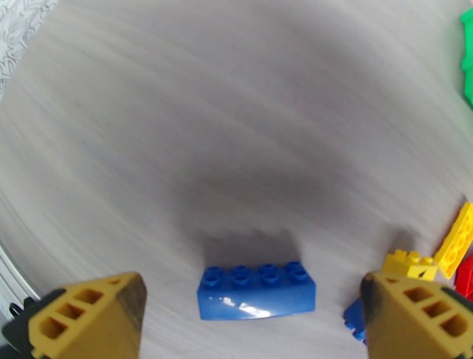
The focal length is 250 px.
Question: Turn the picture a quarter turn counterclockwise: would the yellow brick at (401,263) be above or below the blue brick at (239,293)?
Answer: Above

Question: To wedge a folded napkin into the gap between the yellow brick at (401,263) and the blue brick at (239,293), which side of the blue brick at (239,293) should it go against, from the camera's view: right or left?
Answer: Right

